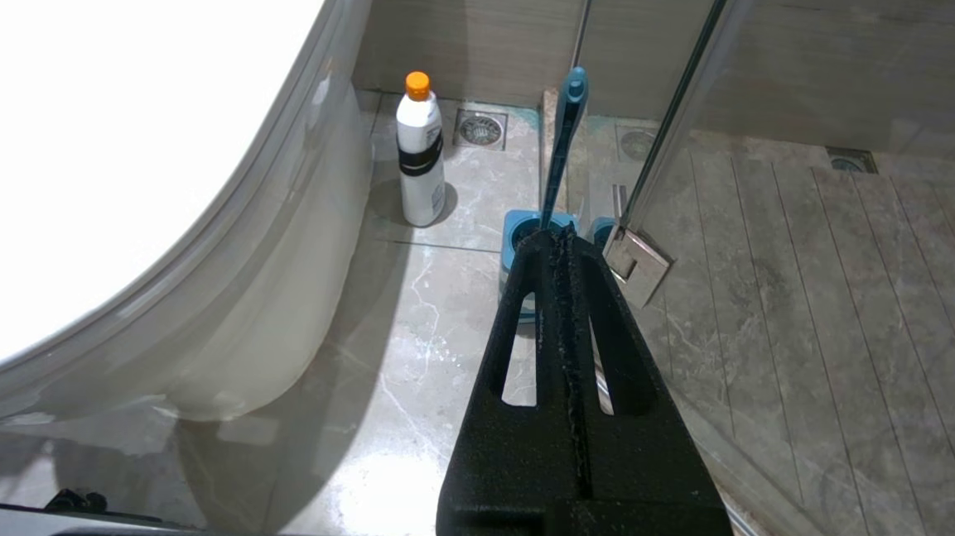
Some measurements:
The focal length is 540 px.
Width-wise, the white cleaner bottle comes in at 2.6 inches.
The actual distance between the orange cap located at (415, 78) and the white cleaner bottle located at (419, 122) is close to 2.3 inches.
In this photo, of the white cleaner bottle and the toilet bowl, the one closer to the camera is the toilet bowl.
